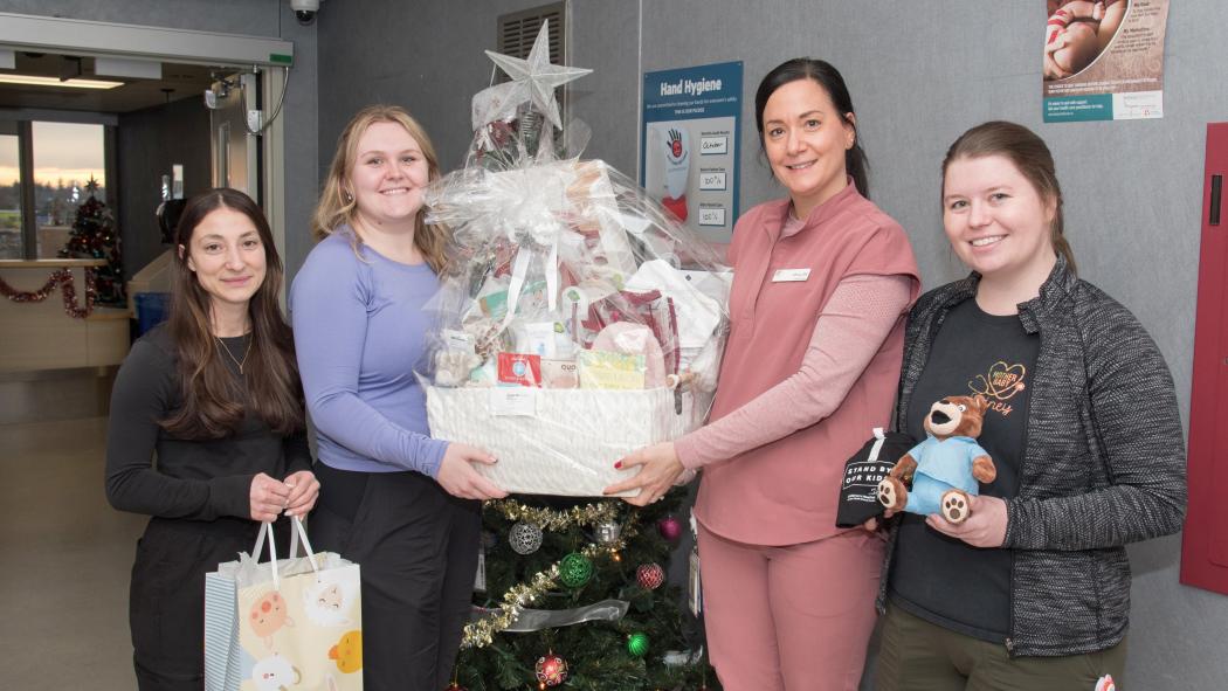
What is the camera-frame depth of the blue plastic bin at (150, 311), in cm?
789.1
